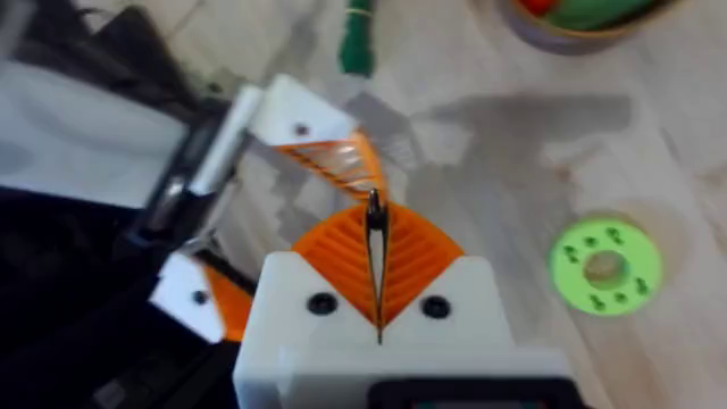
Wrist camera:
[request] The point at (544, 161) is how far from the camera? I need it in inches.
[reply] 15.0
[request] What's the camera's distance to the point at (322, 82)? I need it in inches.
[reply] 16.1
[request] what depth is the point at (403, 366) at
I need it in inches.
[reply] 4.1
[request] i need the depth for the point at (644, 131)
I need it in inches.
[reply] 14.1
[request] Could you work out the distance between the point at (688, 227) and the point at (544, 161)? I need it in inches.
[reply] 5.3
